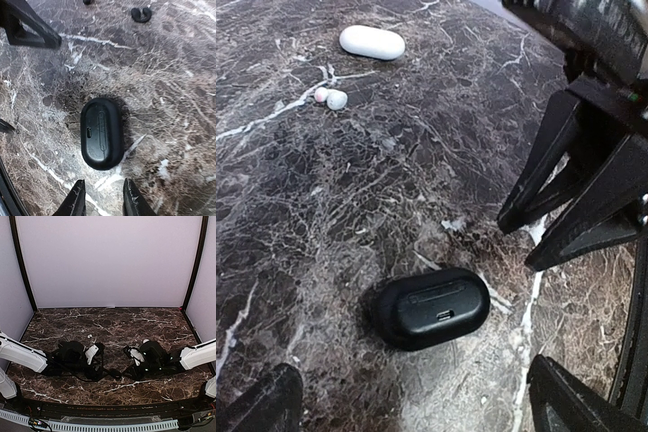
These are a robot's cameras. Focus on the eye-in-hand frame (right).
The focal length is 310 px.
Input: TCP to the white earbud at (331,97), side/vertical/depth components? (Unit: meters) Digits only. Count right and up and forward as positive.
Output: (-0.064, 0.082, 0.179)
Input: How much reach is still needed along the approach axis to get level with the black charging case at (433,308)? (Unit: meters) Digits only.
Output: 0.057
Input: I'm teleoperating. How do I nudge the gripper in its own frame to get to the white case at (372,42)? (Unit: meters) Digits only. Count right and up and forward as positive.
Output: (-0.040, 0.135, 0.253)
Input: What side-to-side motion aligns the claw with the black charging case at (433,308)? (Unit: meters) Digits only. Count right as positive.
Output: 0.009
